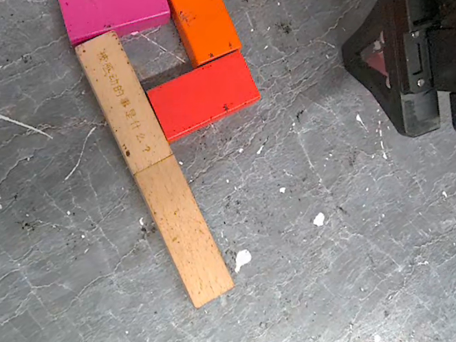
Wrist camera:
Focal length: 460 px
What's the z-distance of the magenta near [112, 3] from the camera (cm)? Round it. It's 26 cm away.
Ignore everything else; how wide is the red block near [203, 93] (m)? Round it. Approximately 0.03 m.
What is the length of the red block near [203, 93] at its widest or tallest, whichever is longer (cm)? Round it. Roughly 6 cm.
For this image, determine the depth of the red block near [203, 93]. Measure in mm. Approximately 263 mm.
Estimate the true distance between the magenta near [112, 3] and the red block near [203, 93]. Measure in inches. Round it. Straight line: 3 in.
